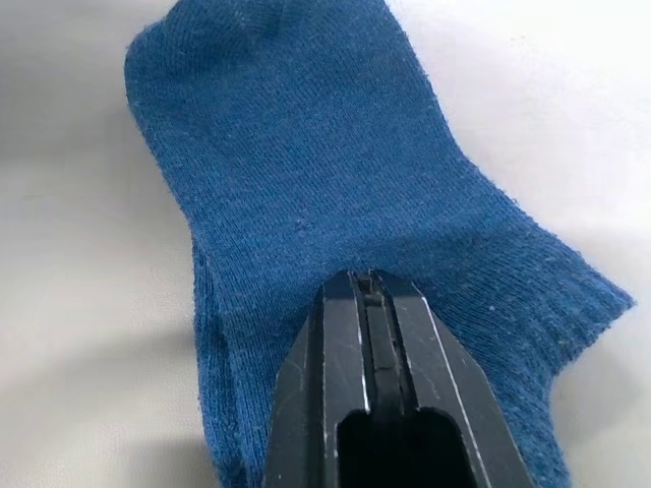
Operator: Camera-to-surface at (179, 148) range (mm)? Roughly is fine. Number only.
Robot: 105
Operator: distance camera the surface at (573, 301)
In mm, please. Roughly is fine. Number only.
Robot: 85
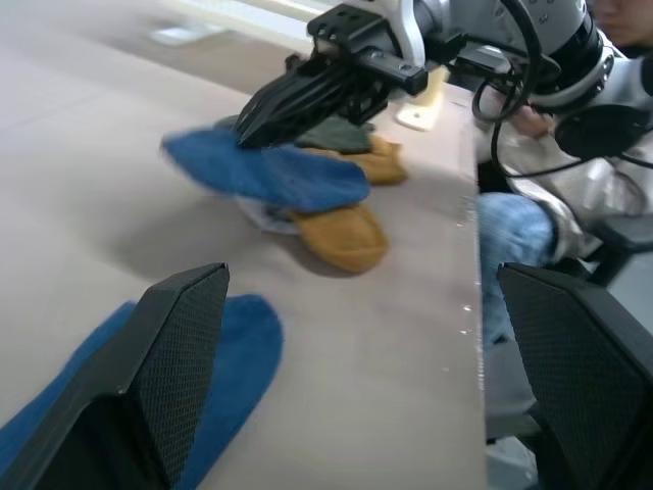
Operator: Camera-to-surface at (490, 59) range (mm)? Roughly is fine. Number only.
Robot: 258
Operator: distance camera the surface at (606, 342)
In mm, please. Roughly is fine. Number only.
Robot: 63
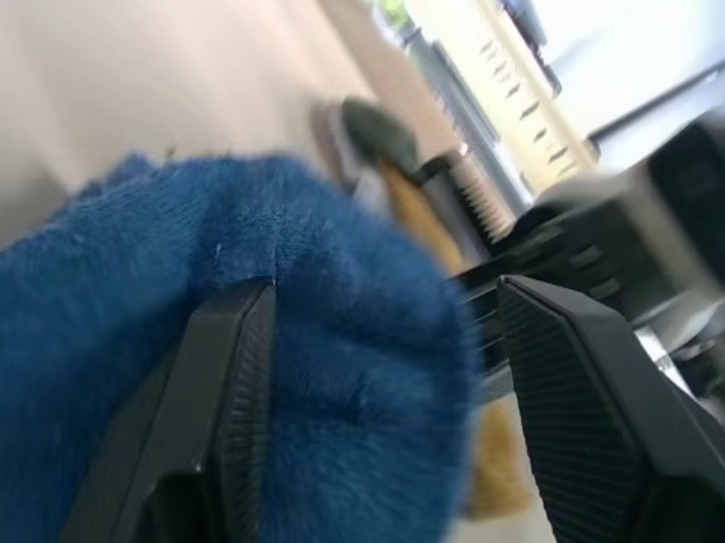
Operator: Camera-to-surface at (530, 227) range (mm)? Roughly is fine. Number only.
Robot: 201
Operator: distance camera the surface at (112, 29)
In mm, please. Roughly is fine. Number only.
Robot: 167
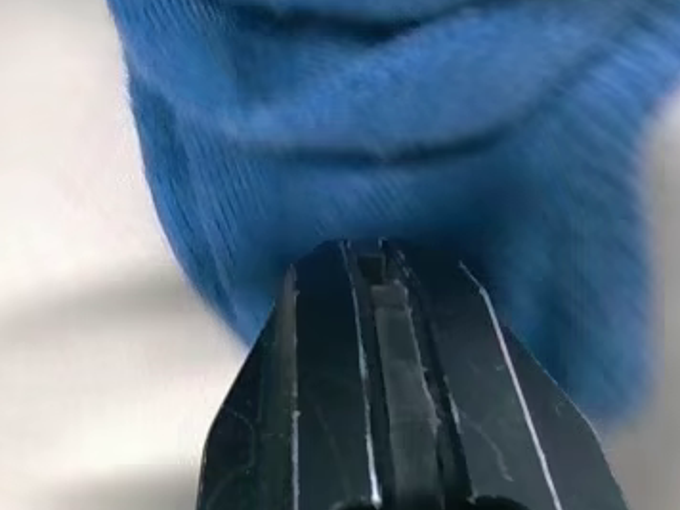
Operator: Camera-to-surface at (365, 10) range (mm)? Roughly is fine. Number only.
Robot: 90
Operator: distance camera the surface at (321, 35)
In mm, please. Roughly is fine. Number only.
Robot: 92
